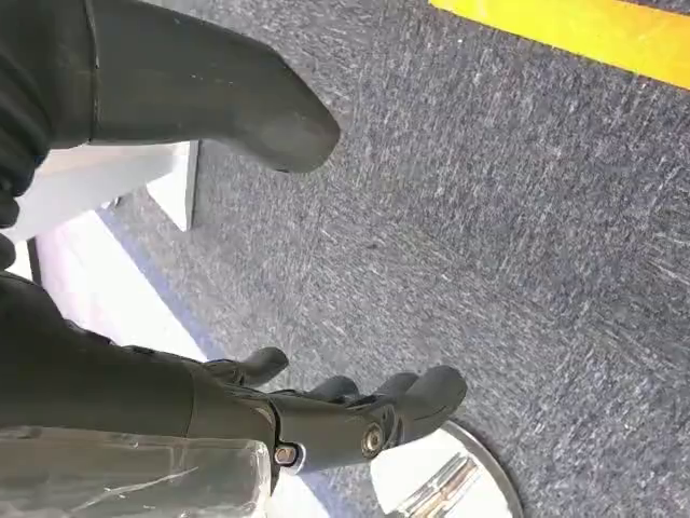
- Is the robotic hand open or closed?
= The robotic hand is open, with a wide gap between the thumb and the other fingers.
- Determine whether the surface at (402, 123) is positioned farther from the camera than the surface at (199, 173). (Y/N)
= N
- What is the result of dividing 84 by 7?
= Dividing 84 by 7 gives 12.
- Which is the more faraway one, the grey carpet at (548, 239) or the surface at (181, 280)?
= surface at (181, 280)
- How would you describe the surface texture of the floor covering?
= It has a fibrous, speckled texture with fine, streaky flecks.
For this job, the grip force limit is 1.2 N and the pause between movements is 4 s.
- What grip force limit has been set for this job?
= 1.2 N
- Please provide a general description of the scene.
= The view looks past the dark fingers of a robotic hand towards a grey floor. A yellow strip crosses one corner, and a round-edged white and metallic object is partly visible near the bottom. Pale, brightly lit surfaces appear on the left.
